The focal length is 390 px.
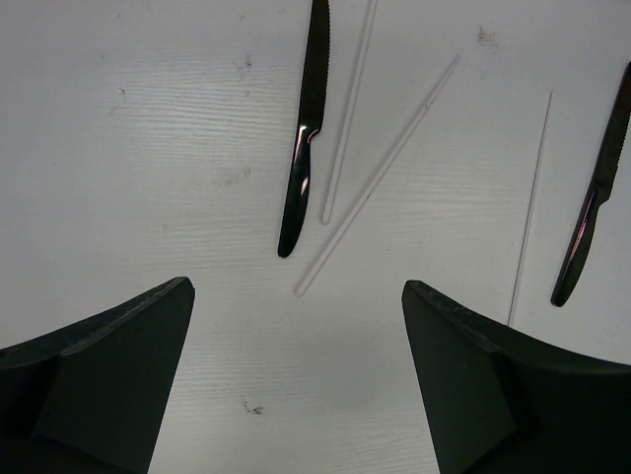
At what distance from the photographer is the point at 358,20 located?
0.976 ft

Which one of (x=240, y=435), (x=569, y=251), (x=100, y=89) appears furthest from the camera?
(x=569, y=251)

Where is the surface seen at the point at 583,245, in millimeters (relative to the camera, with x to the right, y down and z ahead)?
(237, 1, 332)

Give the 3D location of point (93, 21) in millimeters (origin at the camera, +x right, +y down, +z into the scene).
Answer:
(-158, -161, 276)

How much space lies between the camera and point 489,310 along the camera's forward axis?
0.329 metres

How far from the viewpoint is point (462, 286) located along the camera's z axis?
1.063 feet

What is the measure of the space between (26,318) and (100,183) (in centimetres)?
11.6

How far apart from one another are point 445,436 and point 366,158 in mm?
234

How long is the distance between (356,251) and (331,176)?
6.3 cm

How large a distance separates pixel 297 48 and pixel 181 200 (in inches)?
5.75

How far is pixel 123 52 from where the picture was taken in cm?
28.0

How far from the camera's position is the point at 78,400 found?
7.9cm

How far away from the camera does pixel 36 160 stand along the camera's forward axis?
0.914ft

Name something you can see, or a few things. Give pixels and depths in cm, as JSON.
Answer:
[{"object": "black knife", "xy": [307, 129], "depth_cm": 29.7}]

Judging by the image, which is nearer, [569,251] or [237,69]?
[237,69]

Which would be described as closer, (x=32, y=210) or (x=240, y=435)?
(x=32, y=210)

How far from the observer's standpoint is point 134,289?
29.4 centimetres

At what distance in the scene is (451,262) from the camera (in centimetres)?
32.1
